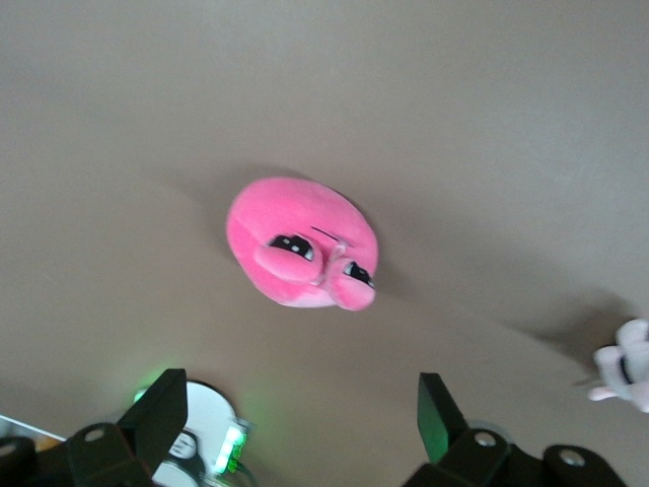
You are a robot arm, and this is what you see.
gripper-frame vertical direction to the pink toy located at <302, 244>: Up.
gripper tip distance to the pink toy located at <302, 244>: 22.2 centimeters.
